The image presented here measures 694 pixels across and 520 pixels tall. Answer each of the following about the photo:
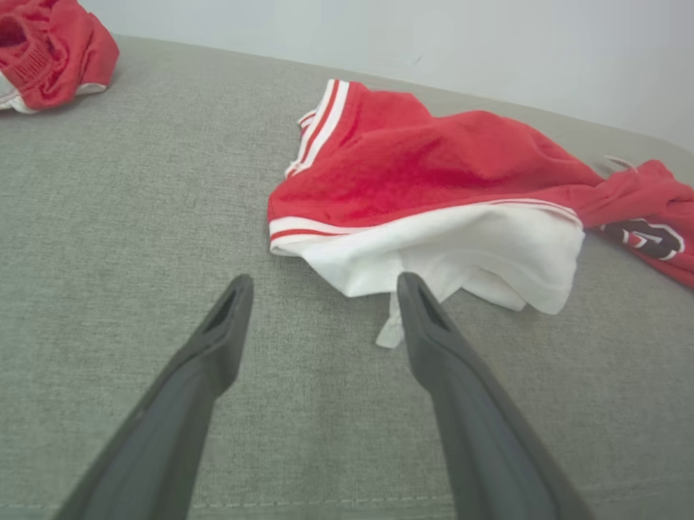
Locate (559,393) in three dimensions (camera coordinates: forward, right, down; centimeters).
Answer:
(18.3, 11.0, 6.9)

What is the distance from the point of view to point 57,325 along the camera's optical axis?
0.462 ft

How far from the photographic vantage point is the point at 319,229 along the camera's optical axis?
184 mm

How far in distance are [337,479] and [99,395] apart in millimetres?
102

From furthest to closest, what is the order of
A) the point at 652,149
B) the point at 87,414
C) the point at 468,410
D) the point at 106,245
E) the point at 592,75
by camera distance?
the point at 592,75
the point at 652,149
the point at 106,245
the point at 87,414
the point at 468,410

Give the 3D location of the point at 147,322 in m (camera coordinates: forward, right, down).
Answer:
(0.152, -0.091, 0.028)

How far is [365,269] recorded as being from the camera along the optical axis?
0.538 feet

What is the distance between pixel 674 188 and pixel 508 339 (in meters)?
0.185

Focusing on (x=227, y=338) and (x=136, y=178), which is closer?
(x=227, y=338)

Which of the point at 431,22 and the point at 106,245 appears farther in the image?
the point at 431,22

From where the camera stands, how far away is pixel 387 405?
0.519ft

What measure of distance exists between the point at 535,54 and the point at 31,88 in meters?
0.752

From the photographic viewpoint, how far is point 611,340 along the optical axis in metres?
0.212

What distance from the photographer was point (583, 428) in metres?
0.175

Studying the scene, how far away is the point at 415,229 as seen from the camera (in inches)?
6.46

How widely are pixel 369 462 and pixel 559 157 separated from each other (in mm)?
240

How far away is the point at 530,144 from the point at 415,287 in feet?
0.593

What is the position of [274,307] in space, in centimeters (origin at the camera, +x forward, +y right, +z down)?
(17.2, -3.6, 2.4)

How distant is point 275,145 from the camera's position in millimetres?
251

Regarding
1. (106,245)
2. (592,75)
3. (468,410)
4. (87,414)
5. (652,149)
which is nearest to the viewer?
(468,410)

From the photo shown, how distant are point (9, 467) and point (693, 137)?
118.1cm

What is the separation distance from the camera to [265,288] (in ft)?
0.577

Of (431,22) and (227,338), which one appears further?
(431,22)
